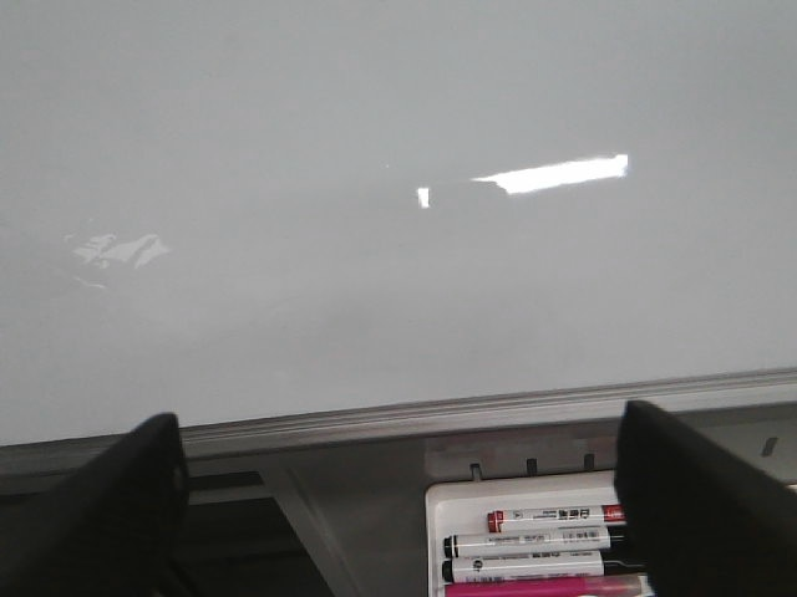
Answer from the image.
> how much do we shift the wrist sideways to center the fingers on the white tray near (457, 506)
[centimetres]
4.2 centimetres right.
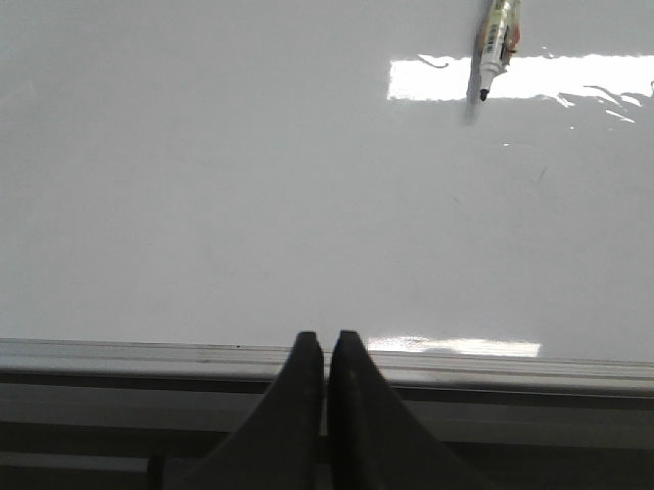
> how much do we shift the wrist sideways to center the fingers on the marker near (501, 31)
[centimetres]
12.7 centimetres right.
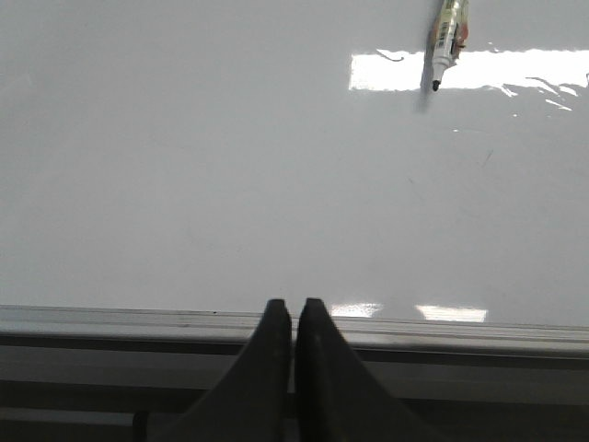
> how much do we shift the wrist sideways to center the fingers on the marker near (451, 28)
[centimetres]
12.7 centimetres right.
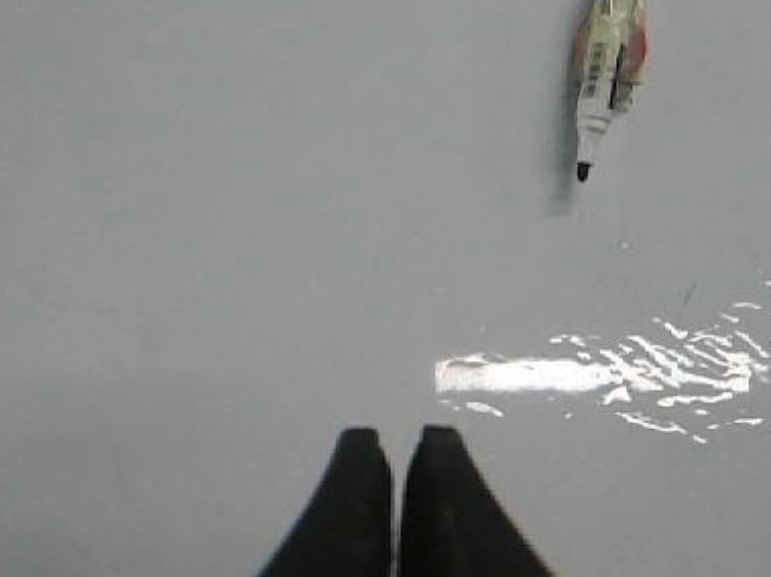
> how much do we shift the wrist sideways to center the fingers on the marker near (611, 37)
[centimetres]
9.0 centimetres right.
